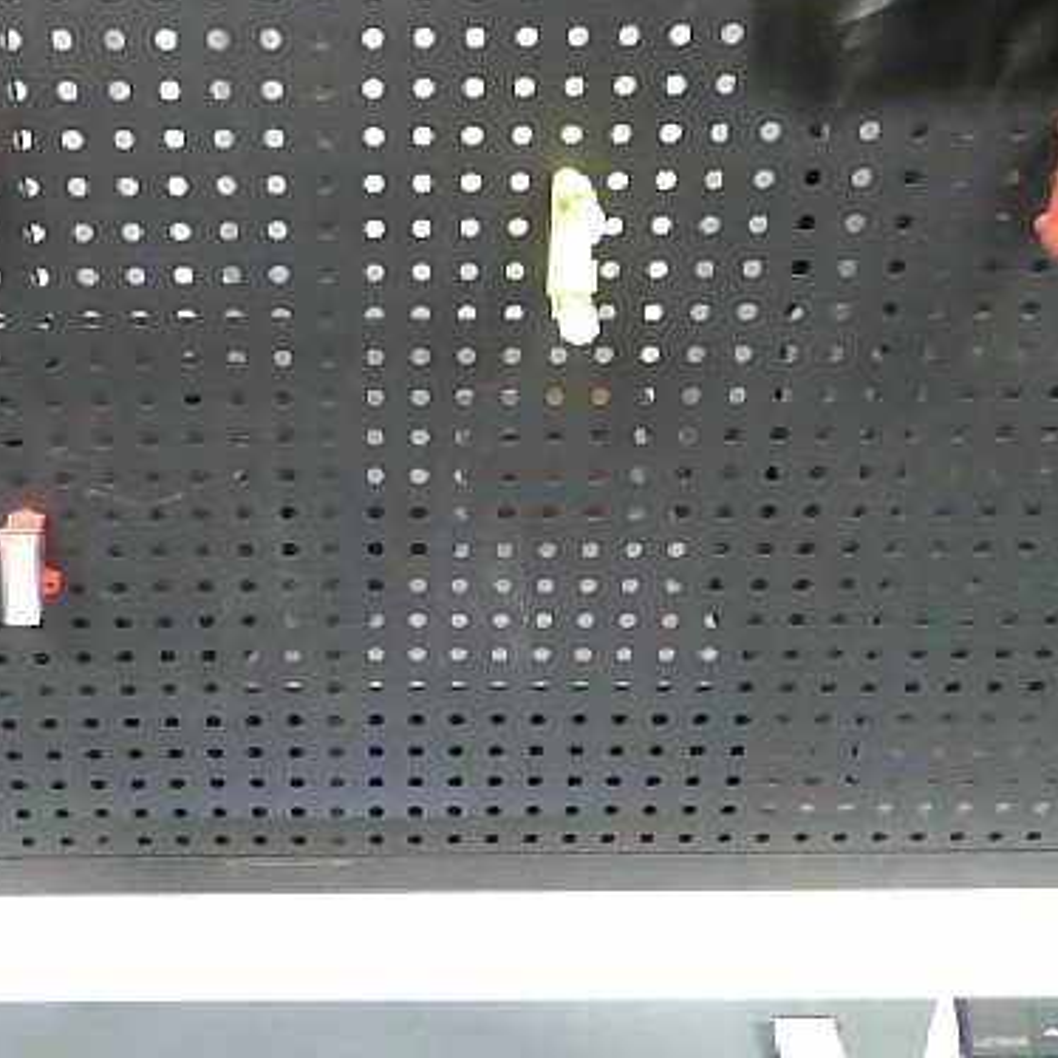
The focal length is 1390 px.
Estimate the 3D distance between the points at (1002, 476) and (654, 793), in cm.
18.6
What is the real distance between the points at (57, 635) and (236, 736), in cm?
8.1
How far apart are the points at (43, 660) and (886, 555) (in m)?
0.32
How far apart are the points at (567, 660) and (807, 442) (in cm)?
12.3
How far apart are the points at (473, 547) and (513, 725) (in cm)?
8.6
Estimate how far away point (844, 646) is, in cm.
53.2
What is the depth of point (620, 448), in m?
0.49
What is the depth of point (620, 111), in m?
0.44
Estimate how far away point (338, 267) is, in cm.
46.4
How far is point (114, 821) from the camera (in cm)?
56.9
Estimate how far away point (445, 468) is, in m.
0.50
